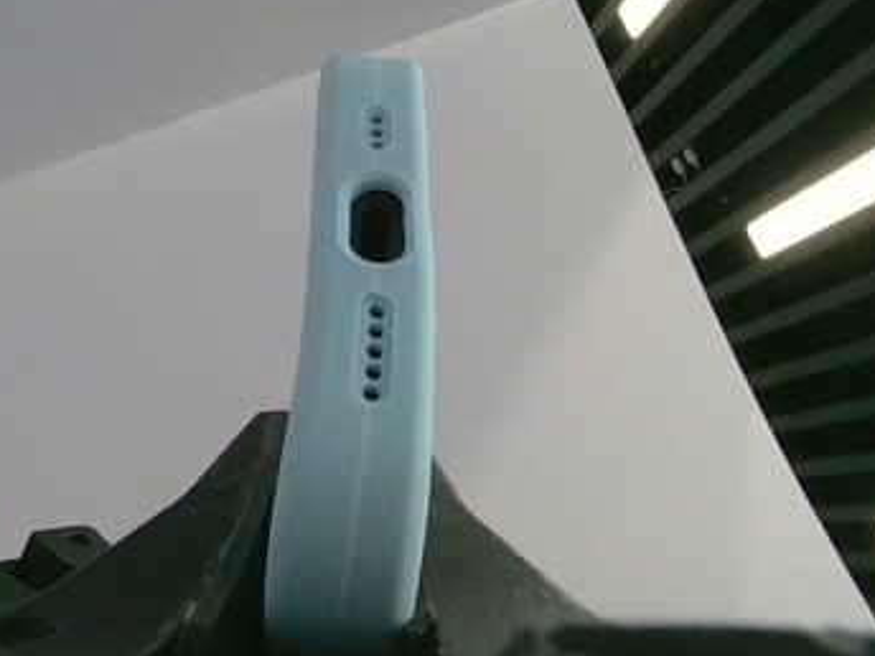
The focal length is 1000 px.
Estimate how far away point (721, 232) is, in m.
2.98
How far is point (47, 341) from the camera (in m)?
0.85
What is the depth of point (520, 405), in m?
0.91
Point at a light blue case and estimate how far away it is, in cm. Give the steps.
Pixel: (357, 458)
Edge pixels: (278, 483), (425, 499)
Size in pixels = √((425 - 278)² + (499 - 483)²) = 148 px
True size ≈ 1.3 cm
Distance = focal length × true size / size in pixels = 1000 × 1.3 / 148 = 8.8 cm
